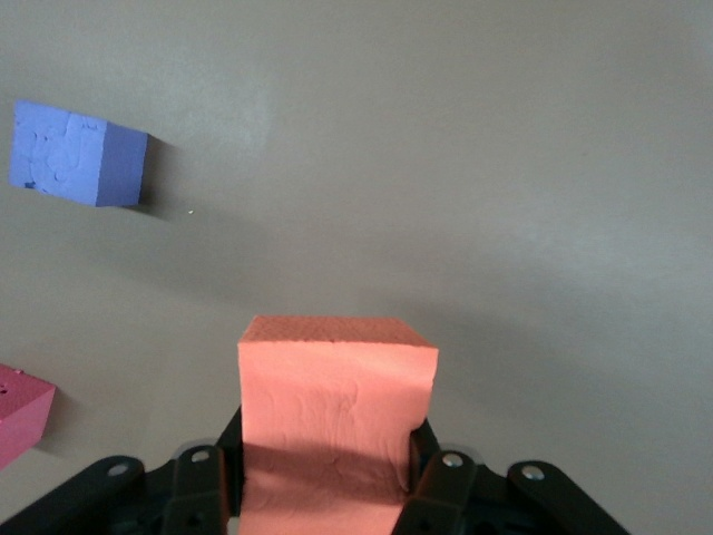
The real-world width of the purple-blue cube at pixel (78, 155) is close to six centimetres.
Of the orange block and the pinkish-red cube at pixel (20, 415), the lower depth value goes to the orange block.
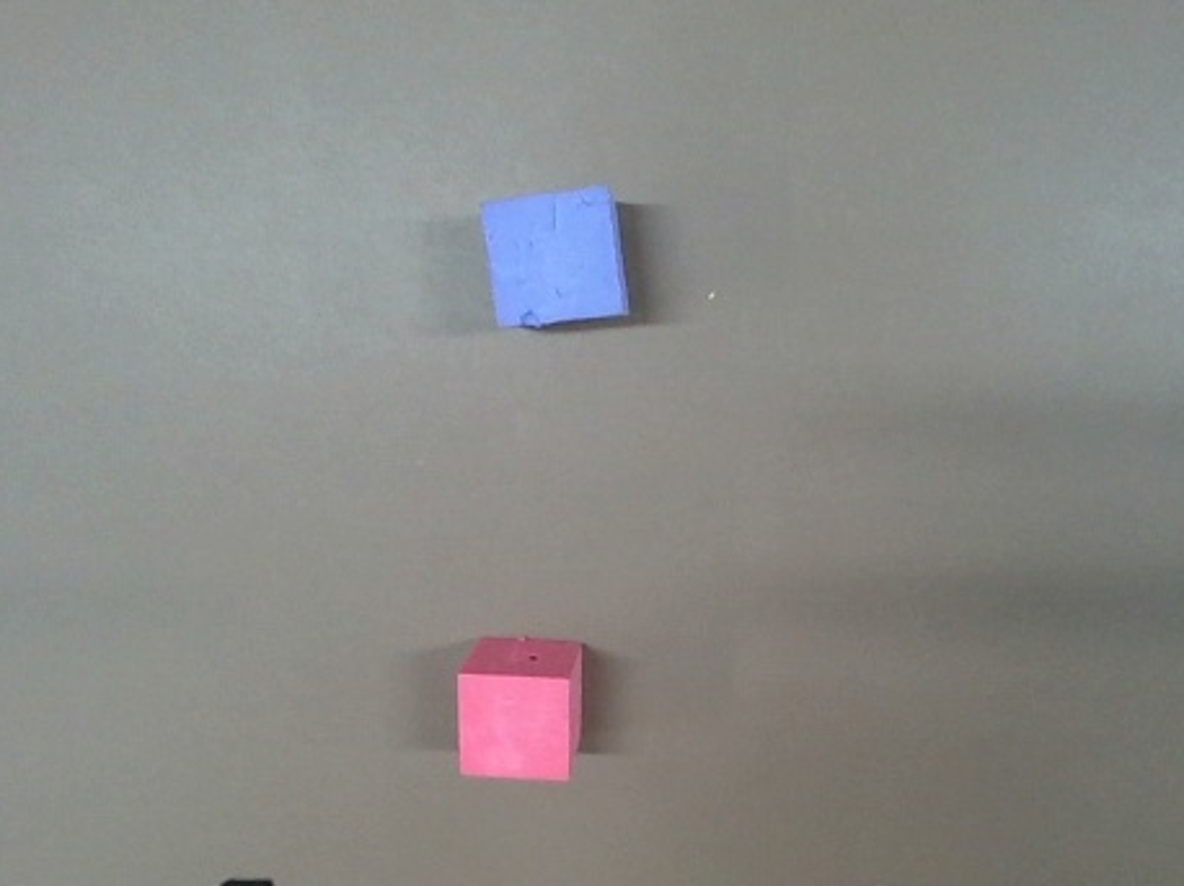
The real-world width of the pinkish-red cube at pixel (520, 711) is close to seven centimetres.
